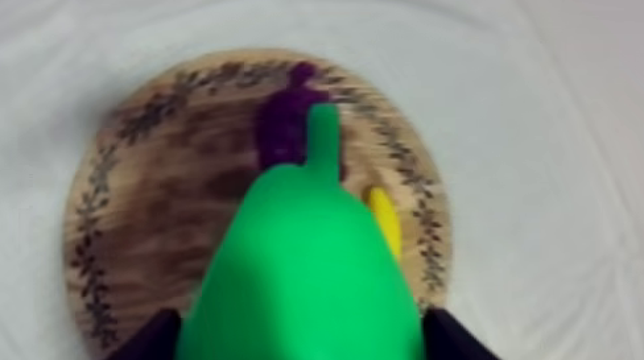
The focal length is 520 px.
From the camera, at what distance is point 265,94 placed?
1.295 feet

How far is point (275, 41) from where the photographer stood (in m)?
0.41

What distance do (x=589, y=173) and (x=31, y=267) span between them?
0.53 metres

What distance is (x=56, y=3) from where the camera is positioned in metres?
0.36

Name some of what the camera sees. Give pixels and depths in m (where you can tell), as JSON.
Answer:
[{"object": "pear", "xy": [306, 315]}, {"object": "round wooden board", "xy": [141, 223], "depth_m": 0.360}]

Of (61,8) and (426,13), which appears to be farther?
(426,13)

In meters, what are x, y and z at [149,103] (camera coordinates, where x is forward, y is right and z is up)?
(0.368, -0.129, 0.058)

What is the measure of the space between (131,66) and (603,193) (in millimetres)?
474

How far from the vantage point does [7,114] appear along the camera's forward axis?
1.111 ft

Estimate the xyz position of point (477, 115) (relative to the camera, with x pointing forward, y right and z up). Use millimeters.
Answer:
(453, 141, 60)

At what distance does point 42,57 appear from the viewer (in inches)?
13.81

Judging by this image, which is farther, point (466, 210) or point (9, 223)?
point (466, 210)

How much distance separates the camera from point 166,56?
37.9 centimetres

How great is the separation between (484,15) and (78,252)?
0.42 metres

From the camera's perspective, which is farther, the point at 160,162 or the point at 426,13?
the point at 426,13

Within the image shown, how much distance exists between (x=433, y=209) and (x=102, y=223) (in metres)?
0.26

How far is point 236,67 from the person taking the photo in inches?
15.31

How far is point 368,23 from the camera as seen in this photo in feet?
1.42
